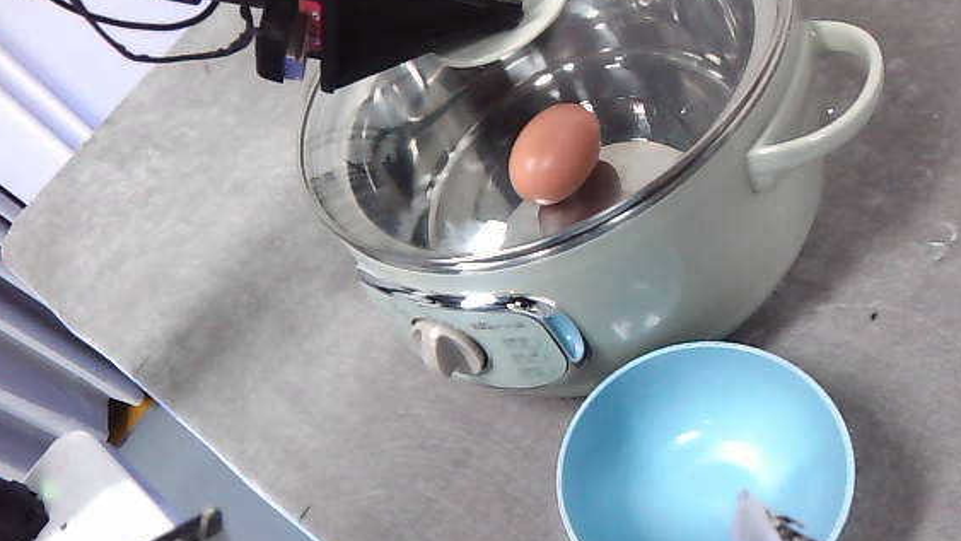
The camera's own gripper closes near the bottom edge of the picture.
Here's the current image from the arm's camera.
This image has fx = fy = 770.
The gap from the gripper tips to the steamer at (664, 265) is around 0.215 m.
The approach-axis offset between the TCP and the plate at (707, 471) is 0.211 m.
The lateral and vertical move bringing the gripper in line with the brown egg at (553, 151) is 0.033 m right and 0.040 m up.
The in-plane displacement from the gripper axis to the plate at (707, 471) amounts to 0.104 m right and 0.101 m down.
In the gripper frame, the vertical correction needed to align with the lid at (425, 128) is 0.048 m up.
